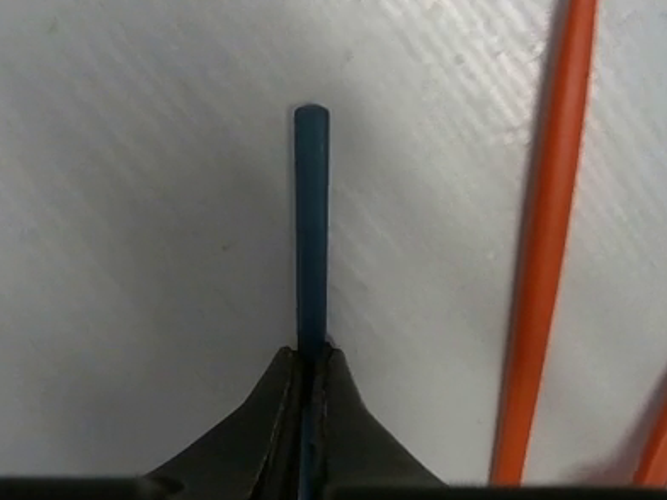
I need to know: is point (x=606, y=118) over 70 mm from the camera? Reply YES or NO.
YES.
Along the viewing direction, how far away is point (x=262, y=306)? Report lengths in millimetres.
144
How much distance separates the camera from point (x=575, y=196)? Report lengths in millimetres.
138
If you measured straight from point (x=438, y=67) to point (x=262, y=306) with a ruler, what would you get? Report lengths in millimetres.
61
